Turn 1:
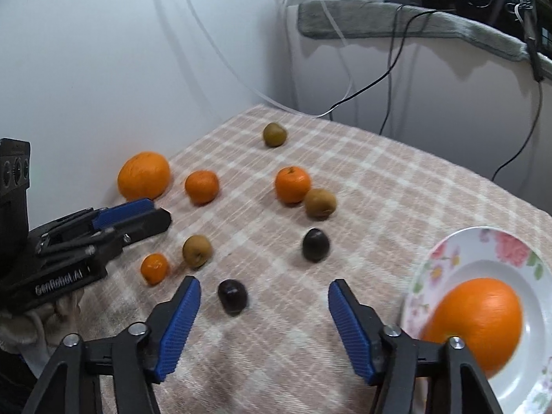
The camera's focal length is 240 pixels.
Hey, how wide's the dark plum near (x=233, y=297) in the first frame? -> 2.1 centimetres
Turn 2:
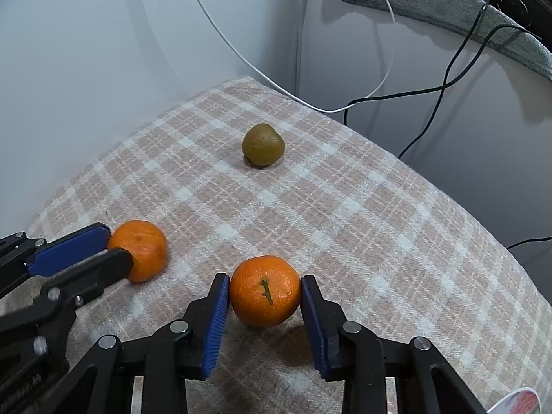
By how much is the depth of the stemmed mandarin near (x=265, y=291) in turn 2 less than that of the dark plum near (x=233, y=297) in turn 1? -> 5.7 centimetres
